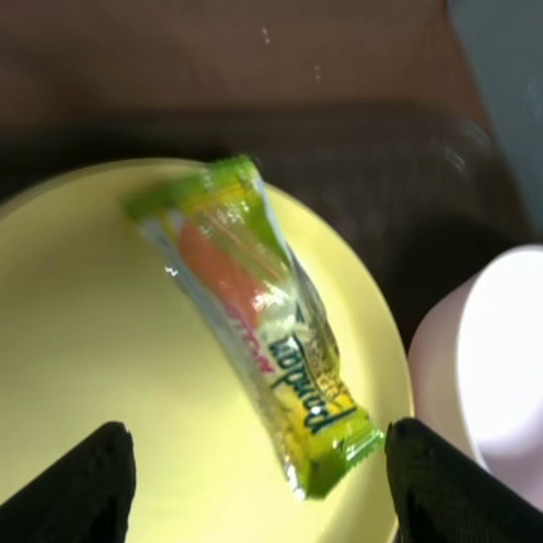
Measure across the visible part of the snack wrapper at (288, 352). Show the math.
True span: about 12.7 cm
Endpoints: (184, 180), (355, 464)
Span in pixels = sqrt((355 - 184)^2 + (464 - 180)^2) = 332 px
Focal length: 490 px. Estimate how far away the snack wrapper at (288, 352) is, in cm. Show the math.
Depth = focal length * true span / span in pixels = 490 * 12.7 / 332 = 18.7 cm
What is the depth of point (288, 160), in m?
0.232
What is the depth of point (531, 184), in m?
0.275
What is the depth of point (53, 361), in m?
0.173
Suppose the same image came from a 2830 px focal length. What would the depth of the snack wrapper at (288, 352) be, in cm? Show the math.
Depth = focal length * true span / span in pixels = 2830 * 12.7 / 332 = 108.3 cm
